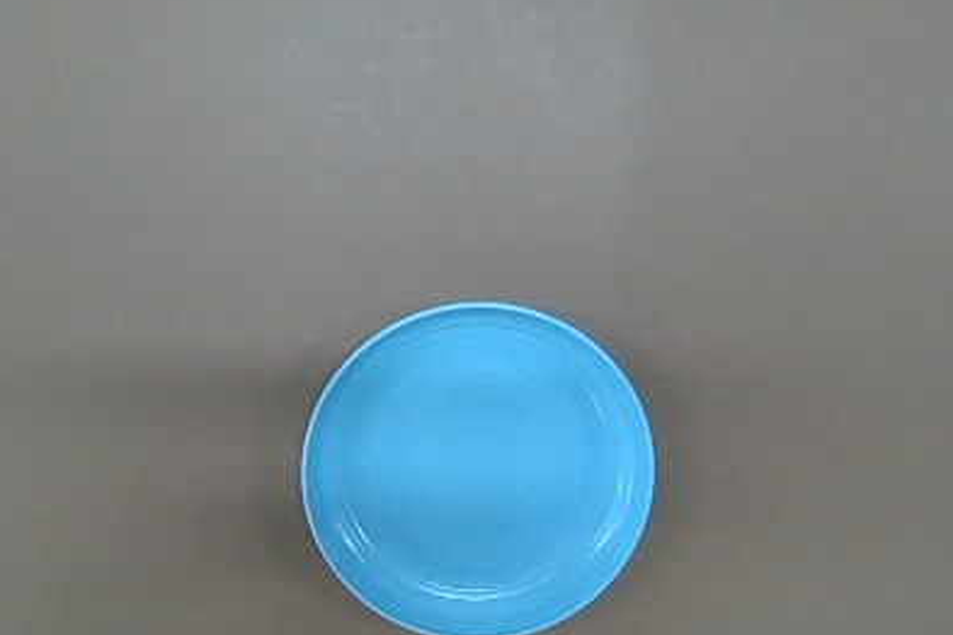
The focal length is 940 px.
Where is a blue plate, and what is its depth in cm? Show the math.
Pixel: (476, 459)
Opposite edges: (301, 472), (653, 472)
Span in the image = 653 - 301 = 352 px
Actual span ≈ 19.6 cm
Depth = focal length × actual span / span in the image = 940 × 19.6 / 352 = 52.3 cm
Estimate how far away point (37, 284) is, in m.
0.522
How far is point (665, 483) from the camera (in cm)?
55.3
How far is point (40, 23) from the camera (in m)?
0.499
